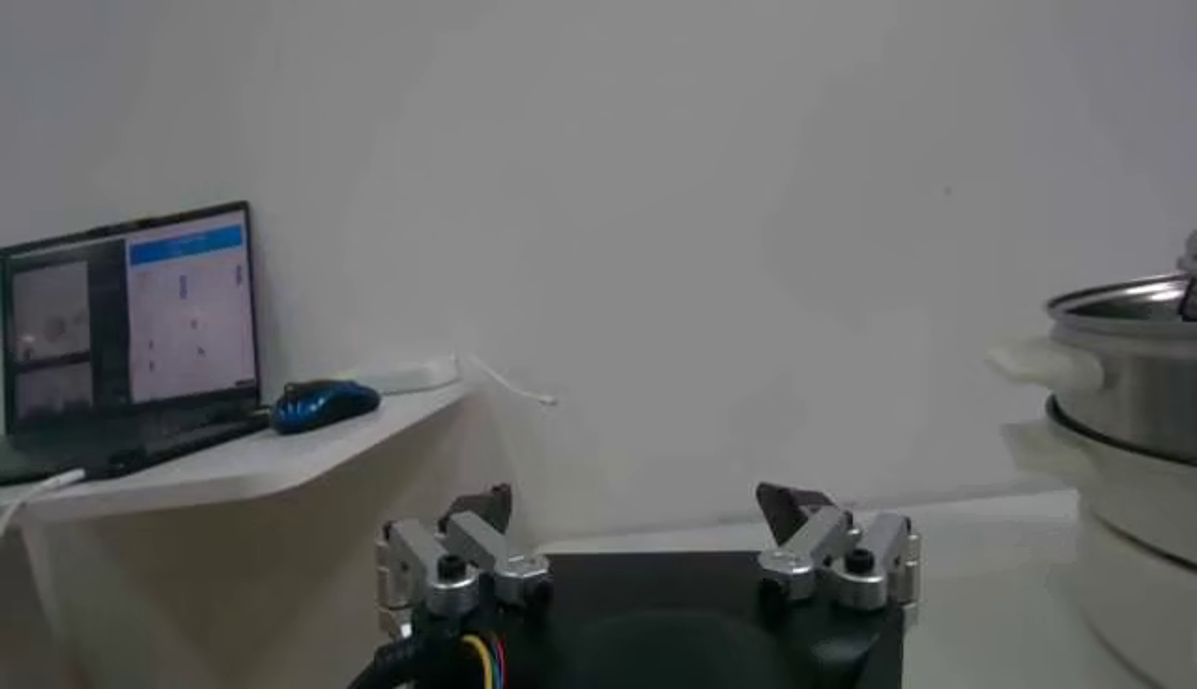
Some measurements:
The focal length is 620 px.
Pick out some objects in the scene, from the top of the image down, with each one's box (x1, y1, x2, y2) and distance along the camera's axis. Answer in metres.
1. black laptop: [0, 202, 266, 485], 0.703 m
2. white steamer pot: [988, 273, 1197, 466], 0.332 m
3. white power strip: [342, 356, 460, 395], 0.634 m
4. blue computer mouse: [271, 380, 380, 434], 0.490 m
5. white steamer pot: [1001, 419, 1197, 564], 0.327 m

